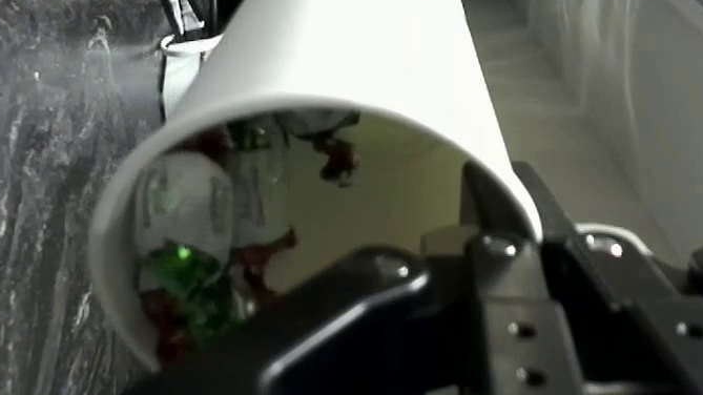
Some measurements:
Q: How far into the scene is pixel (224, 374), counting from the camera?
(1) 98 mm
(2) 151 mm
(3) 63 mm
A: 1
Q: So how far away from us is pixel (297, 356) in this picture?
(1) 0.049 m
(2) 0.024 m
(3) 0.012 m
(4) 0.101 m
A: 4
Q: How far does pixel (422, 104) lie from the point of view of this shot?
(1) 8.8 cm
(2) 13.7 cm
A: 2
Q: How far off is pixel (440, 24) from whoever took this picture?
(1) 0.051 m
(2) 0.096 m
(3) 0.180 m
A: 3
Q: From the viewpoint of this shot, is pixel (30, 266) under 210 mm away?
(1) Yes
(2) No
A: 2
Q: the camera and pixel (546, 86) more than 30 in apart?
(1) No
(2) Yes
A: 2
